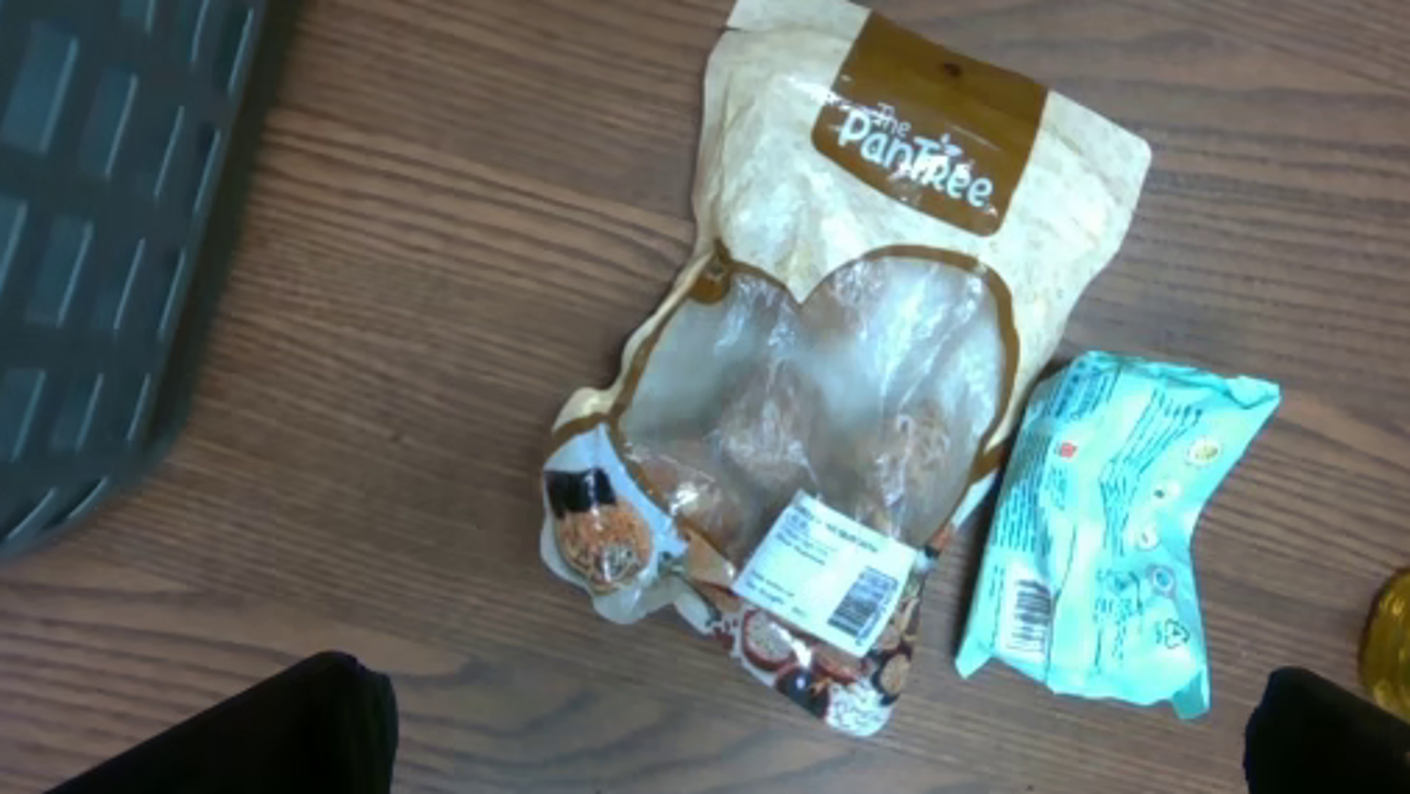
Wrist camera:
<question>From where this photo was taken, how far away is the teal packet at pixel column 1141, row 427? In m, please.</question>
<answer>Depth: 0.290m.</answer>
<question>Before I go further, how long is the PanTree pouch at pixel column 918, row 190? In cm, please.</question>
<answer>Approximately 20.9cm.</answer>
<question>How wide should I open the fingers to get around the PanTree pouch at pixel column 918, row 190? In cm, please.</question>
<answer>12.1cm</answer>
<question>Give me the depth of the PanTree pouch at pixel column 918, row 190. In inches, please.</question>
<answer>It's roughly 11.5in from the lens.</answer>
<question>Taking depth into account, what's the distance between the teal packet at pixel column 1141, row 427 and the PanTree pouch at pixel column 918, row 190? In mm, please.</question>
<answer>Straight line: 104mm.</answer>
